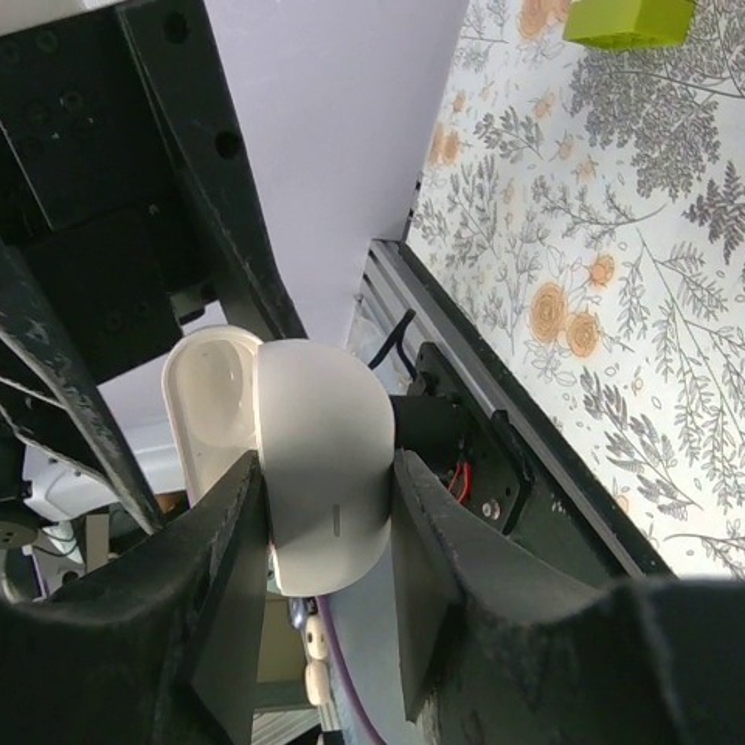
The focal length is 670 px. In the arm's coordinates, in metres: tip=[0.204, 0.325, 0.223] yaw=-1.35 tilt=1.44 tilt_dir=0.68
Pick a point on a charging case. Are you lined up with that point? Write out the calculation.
Charging case: at (284, 399)
Where the gripper would land, going straight down: (330, 462)
Error right in the image ≈ 0.027 m (measured parallel to the ground, though from here the point appears left of the landing spot)
Error up in the image ≈ 0.008 m
Image right, in the arm's axes = (cos(yaw), sin(yaw)) = (cos(-1.35), sin(-1.35)) = (0.219, -0.976)
Image up, in the arm's axes = (-sin(yaw), cos(yaw)) = (0.976, 0.219)
Move = error right × image right + error up × image up = 0.027 × (0.219, -0.976) + 0.008 × (0.976, 0.219) = (0.014, -0.025) m
Target = tip + move = (0.204, 0.325) + (0.014, -0.025) = (0.218, 0.300) m
Distance to move = √(0.014² + (-0.025)²) = 0.029 m
Lined up (within 0.02 m)? 0.029 ≥ 0.02, so no
